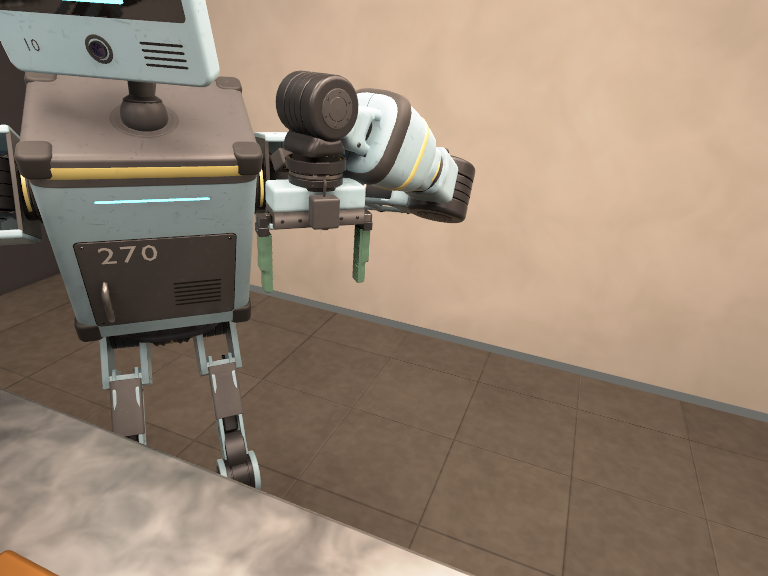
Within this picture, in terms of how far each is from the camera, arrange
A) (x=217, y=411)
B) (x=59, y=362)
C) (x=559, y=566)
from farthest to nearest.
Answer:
1. (x=59, y=362)
2. (x=559, y=566)
3. (x=217, y=411)

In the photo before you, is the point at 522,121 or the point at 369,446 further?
the point at 522,121

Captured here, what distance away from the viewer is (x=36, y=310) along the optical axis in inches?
108.87

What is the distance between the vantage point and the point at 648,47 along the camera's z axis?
2.037 metres

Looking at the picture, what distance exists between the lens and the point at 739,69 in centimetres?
195.6

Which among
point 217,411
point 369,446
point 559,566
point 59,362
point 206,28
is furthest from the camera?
point 59,362

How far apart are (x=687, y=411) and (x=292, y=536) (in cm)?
235.1

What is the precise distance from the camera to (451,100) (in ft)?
7.839

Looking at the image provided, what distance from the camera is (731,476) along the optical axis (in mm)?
1981

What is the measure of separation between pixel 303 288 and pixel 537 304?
53.59 inches

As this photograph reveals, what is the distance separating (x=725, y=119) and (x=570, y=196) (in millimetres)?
638

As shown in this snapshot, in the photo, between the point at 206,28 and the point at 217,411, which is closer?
the point at 206,28

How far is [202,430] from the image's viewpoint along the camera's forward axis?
200.9 centimetres

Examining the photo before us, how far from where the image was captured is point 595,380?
2524mm

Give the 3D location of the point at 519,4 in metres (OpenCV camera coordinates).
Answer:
(0.565, -1.182, 2.147)

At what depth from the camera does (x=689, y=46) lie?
1.987m

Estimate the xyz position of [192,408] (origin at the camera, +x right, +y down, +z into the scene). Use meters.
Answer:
(-0.789, 0.497, 2.124)

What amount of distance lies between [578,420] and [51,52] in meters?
2.190

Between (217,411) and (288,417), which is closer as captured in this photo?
(217,411)

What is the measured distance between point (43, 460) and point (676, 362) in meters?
2.565

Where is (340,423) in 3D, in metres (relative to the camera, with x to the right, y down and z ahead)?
(-0.178, 0.553, 2.103)

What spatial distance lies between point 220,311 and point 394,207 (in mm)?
465

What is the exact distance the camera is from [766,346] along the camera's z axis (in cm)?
227.1
